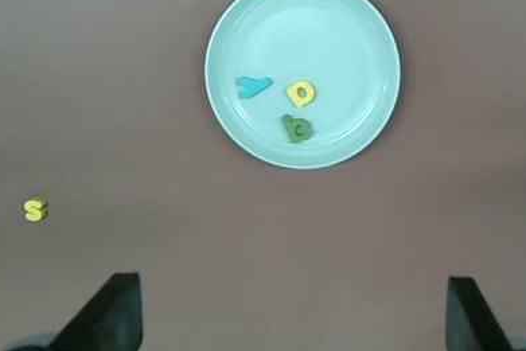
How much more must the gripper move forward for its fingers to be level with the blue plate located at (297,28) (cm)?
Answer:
about 38.9 centimetres
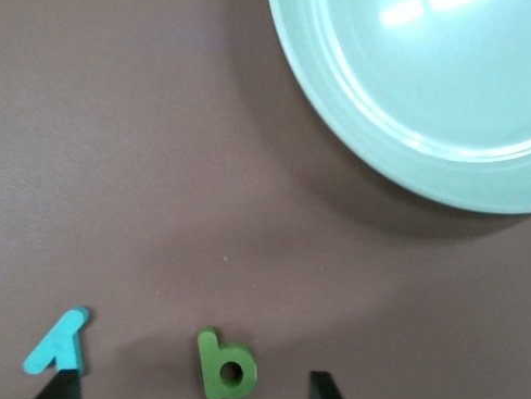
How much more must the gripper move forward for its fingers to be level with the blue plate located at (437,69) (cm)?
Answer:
about 2.9 centimetres
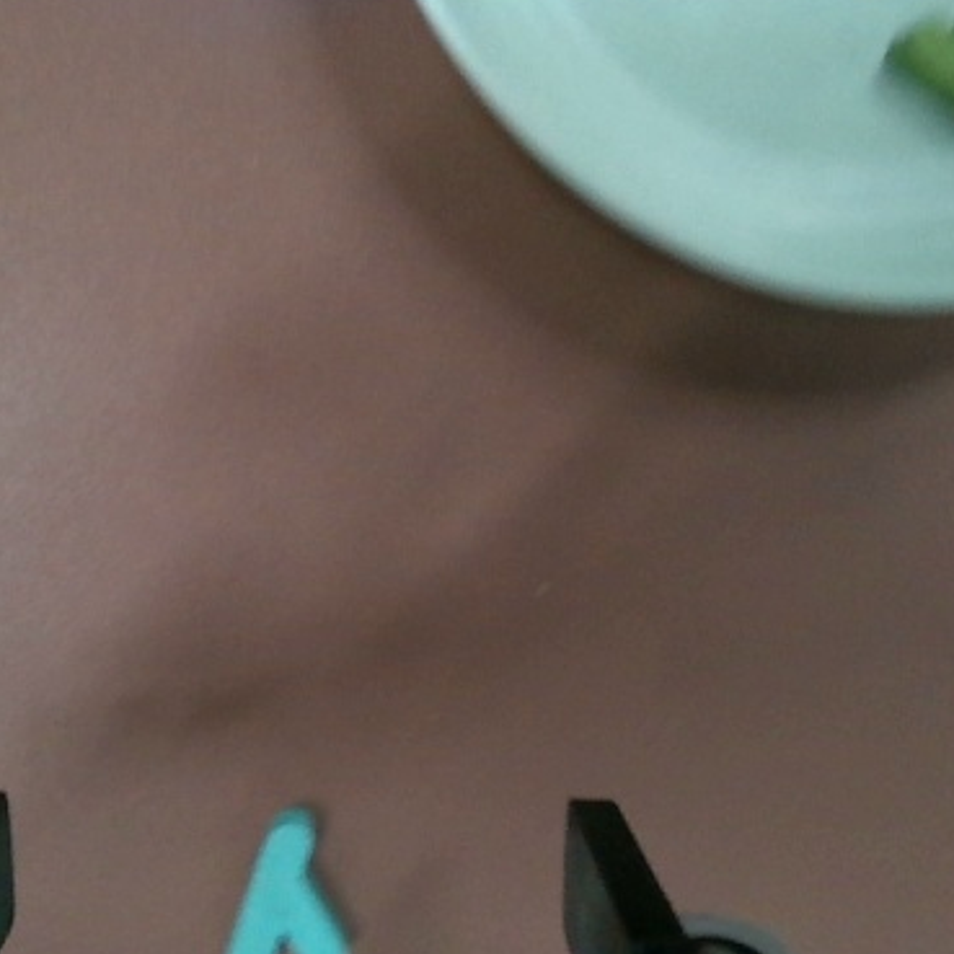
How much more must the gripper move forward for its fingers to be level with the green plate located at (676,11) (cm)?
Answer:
about 3.5 centimetres
